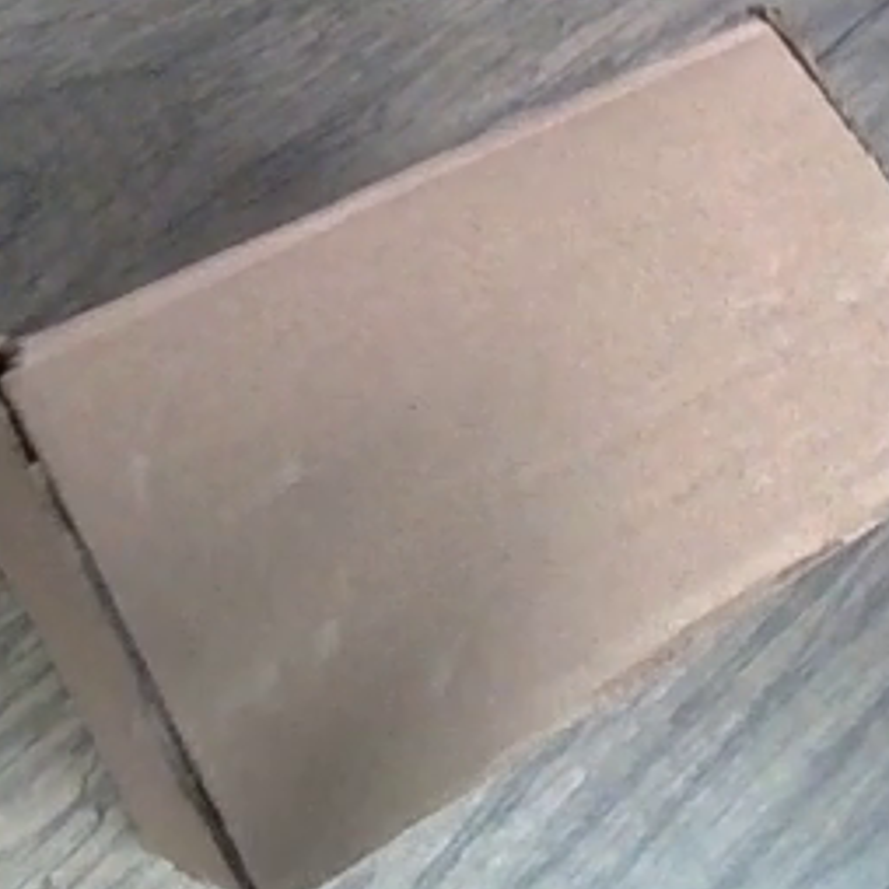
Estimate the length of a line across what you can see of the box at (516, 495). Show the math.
Actual size ≈ 5.8 cm
Endpoints: (332, 210), (630, 671)
Size in pixels = √((630 - 332)² + (671 - 210)²) = 549 px
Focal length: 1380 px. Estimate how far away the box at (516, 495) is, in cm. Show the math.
Depth = focal length × actual size / size in pixels = 1380 × 5.8 / 549 = 14.6 cm
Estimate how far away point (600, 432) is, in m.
0.15
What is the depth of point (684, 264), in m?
0.16
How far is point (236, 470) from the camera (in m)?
0.14
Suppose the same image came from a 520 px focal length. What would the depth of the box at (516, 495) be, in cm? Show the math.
Depth = focal length × actual size / size in pixels = 520 × 5.8 / 549 = 5.5 cm
